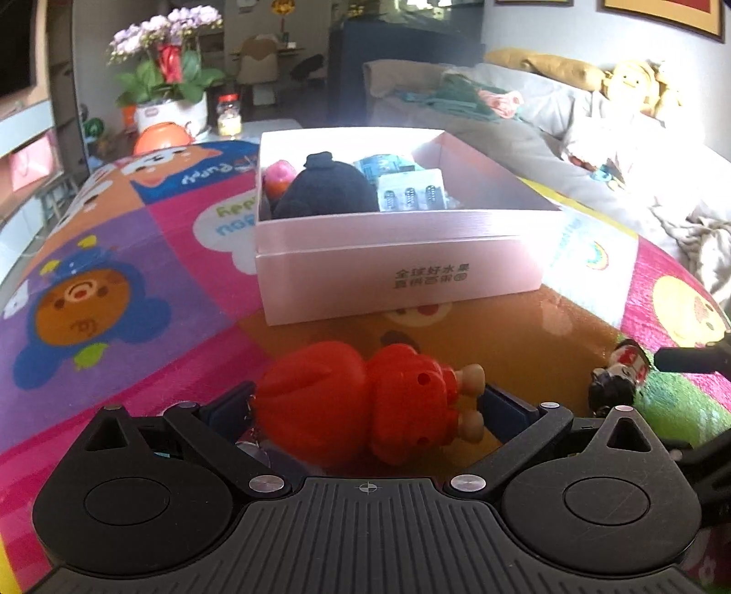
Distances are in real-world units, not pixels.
distance from point (255, 477) to point (149, 277) is roughly 8.7 inches
distance from point (233, 463) to point (452, 73) is roughly 76.3 inches
distance from point (378, 92) to point (216, 209) is roughly 67.0 inches
Looking through the camera, point (255, 477) is about 2.4 inches away.
